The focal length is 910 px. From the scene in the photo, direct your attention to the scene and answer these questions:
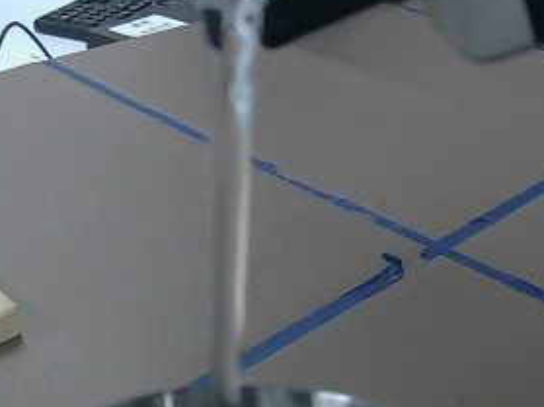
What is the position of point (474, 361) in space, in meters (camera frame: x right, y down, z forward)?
(0.099, 0.078, 0.455)

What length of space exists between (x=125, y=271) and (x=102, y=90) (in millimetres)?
272

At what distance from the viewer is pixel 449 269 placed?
53.0 cm

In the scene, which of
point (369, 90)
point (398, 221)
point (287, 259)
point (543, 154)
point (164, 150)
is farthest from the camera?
point (369, 90)

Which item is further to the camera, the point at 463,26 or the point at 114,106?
the point at 114,106

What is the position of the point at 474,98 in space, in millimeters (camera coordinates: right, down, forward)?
(165, -85, 779)

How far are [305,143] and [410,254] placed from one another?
159 mm

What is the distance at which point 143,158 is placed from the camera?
2.050 feet

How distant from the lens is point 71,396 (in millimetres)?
400

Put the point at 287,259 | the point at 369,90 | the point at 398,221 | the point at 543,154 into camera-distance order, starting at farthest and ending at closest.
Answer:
1. the point at 369,90
2. the point at 543,154
3. the point at 398,221
4. the point at 287,259

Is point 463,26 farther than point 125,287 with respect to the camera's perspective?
No

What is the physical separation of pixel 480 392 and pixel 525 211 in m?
0.203

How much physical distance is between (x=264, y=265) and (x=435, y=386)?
0.414 ft

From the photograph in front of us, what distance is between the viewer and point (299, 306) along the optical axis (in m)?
0.483

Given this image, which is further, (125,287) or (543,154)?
(543,154)

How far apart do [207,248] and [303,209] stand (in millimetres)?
80

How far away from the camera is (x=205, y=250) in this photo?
525 mm

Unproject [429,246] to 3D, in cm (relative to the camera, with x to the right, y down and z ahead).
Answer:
(9.3, 2.6, 55.4)

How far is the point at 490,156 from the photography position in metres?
0.677

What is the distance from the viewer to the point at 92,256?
50.7 cm

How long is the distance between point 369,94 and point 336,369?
0.374 meters

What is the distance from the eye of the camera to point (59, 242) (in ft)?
1.700

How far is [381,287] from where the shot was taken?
509mm
